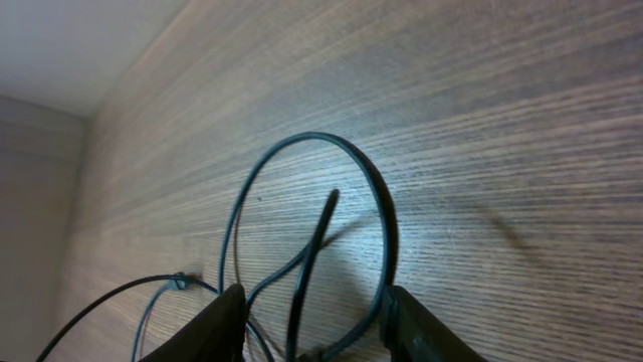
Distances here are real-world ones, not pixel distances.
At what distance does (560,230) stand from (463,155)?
42mm

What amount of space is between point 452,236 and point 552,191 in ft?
0.124

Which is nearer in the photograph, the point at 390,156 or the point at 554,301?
the point at 554,301

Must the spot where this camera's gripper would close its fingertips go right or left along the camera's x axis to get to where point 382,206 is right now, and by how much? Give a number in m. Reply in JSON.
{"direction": "right", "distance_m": 0.030}

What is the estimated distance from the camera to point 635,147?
3.79 inches

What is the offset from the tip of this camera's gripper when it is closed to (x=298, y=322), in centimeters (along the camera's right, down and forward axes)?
(-1.1, 4.4, 8.6)

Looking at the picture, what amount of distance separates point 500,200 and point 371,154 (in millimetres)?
64

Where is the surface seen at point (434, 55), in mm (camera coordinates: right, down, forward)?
(53, -57, 148)

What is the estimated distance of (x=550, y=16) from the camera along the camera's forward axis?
11.7 cm

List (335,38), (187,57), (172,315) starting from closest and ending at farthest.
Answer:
1. (335,38)
2. (172,315)
3. (187,57)

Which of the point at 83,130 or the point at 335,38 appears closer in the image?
the point at 335,38

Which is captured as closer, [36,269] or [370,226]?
[370,226]

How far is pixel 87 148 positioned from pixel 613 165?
84.5 cm

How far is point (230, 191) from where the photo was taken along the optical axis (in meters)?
0.254

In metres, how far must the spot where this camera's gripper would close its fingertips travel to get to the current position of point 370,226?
0.069

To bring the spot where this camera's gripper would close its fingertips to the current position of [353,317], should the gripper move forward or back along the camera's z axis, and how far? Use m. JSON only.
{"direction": "forward", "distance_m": 0.062}

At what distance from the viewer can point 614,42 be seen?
10.3 centimetres

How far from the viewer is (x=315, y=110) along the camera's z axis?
19.8 centimetres

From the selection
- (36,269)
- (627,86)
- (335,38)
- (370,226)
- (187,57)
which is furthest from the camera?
(36,269)

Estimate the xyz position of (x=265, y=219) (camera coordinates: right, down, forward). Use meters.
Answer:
(-0.035, 0.026, 0.217)

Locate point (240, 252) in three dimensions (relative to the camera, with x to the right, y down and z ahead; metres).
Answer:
(-0.055, 0.052, 0.231)

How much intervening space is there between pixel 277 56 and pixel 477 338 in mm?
208

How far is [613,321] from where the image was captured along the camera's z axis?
0.308 ft

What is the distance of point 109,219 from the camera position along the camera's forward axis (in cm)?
48.8

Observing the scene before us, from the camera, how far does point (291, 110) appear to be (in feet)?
0.706

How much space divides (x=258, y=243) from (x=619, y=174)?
0.184 m

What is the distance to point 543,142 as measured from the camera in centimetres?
11.3
